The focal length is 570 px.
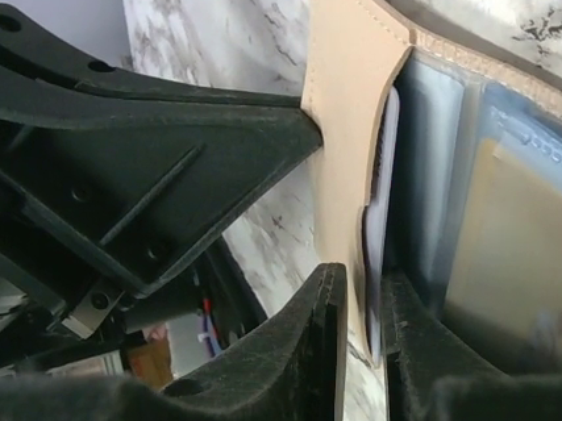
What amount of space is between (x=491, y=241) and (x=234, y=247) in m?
0.245

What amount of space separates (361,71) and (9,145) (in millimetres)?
112

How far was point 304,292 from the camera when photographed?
12.0 cm

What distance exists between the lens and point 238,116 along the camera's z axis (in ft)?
0.560

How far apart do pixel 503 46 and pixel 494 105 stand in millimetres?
11

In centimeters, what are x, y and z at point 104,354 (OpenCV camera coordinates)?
(-10.8, 9.1, 38.4)

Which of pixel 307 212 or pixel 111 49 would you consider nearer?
pixel 307 212

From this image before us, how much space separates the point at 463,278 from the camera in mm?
121

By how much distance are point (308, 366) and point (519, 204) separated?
4.8 cm

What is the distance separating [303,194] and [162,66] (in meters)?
0.249

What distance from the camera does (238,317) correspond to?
1.146ft

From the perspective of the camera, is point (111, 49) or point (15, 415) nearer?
point (15, 415)

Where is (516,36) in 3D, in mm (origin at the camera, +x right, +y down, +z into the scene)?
(41, -31, 95)

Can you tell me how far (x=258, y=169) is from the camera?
0.588 feet

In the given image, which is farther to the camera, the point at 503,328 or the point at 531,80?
the point at 503,328

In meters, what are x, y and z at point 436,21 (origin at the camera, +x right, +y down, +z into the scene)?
(0.033, -0.040, 0.116)

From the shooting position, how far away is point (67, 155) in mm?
188

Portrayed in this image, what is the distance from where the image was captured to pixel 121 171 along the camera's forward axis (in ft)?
0.618

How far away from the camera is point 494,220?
107 mm

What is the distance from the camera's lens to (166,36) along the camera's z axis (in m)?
0.386

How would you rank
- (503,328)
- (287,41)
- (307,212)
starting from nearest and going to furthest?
1. (503,328)
2. (287,41)
3. (307,212)

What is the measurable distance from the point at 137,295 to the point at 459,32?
5.50 inches

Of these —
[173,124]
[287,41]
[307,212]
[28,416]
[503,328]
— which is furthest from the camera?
[307,212]
